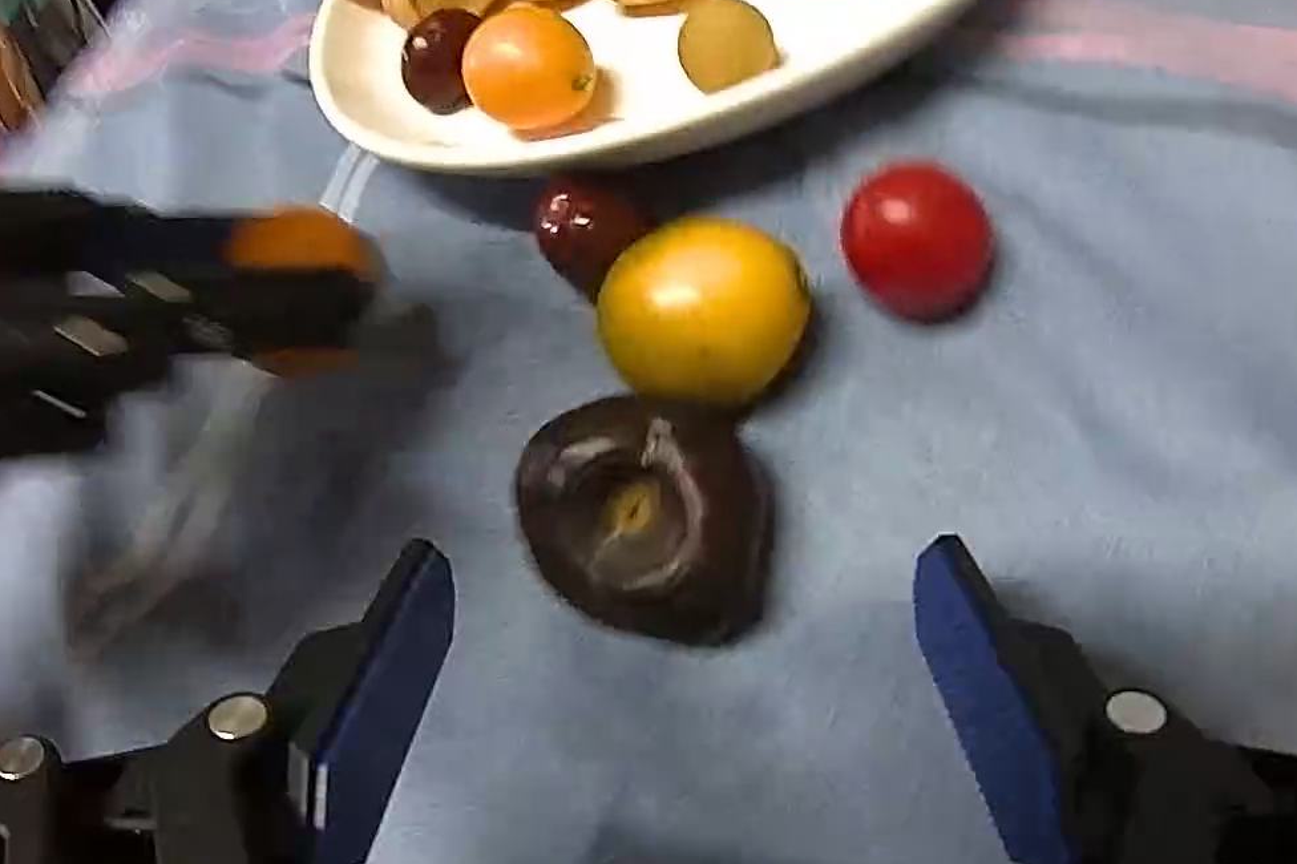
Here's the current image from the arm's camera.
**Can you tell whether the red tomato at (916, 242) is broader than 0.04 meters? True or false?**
false

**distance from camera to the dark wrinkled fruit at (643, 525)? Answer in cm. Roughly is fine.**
14

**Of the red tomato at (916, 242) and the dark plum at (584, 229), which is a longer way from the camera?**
dark plum

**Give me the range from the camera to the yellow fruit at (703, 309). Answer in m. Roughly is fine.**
0.15

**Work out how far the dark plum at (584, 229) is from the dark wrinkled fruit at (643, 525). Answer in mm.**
71

